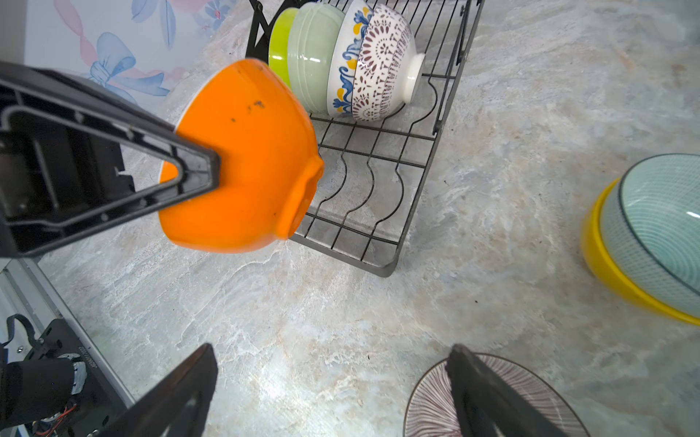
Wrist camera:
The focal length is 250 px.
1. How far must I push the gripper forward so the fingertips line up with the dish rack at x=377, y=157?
26.1 cm
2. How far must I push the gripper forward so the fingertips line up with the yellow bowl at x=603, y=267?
8.9 cm
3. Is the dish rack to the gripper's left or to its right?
right
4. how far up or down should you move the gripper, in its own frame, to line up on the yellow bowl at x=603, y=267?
down 2.6 cm
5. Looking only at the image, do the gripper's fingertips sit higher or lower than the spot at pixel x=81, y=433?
higher
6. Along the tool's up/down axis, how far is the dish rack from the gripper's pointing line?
up 1.1 cm
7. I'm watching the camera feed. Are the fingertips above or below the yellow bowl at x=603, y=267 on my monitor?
below
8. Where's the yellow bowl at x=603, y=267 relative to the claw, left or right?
right
